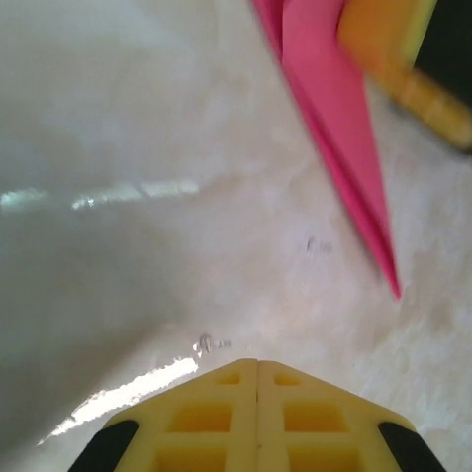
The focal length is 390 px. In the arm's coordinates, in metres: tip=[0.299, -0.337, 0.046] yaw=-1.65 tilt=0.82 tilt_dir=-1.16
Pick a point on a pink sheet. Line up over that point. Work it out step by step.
Pink sheet: at (299, 24)
Going straight down, the gripper lands at: (193, 347)
Offset right in the image ≈ 0.038 m
Offset up in the image ≈ 0.100 m
Image right, in the arm's axes = (cos(yaw), sin(yaw)) = (cos(-1.65), sin(-1.65)) = (-0.079, -0.997)
Image up, in the arm's axes = (-sin(yaw), cos(yaw)) = (0.997, -0.079)
Move = offset right × image right + offset up × image up = 0.038 × (-0.079, -0.997) + 0.100 × (0.997, -0.079) = (0.097, -0.046) m
New position = tip + move = (0.299, -0.337) + (0.097, -0.046) = (0.396, -0.383) m
Distance to move = √(0.097² + (-0.046)²) = 0.107 m
Lined up already (within 0.02 m)? 0.107 ≥ 0.02, so no
